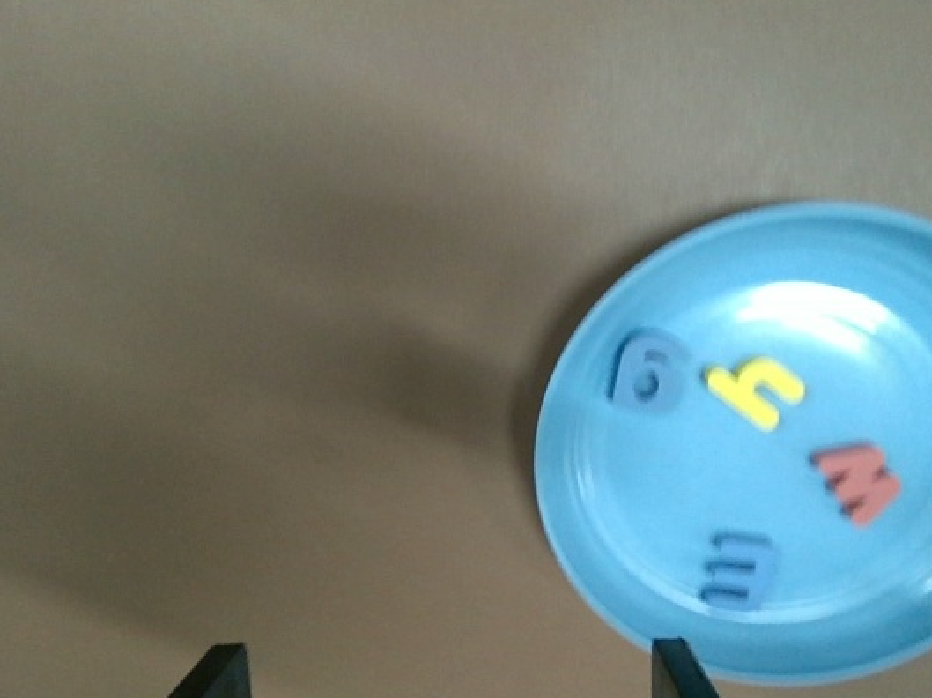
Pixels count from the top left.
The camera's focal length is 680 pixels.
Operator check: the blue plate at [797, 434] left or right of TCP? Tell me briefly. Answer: Looks like right.
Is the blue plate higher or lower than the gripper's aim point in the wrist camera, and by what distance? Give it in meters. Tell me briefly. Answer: Looks like 0.033 m up.
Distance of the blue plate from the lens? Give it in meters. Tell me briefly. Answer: The blue plate sits about 0.275 m away.
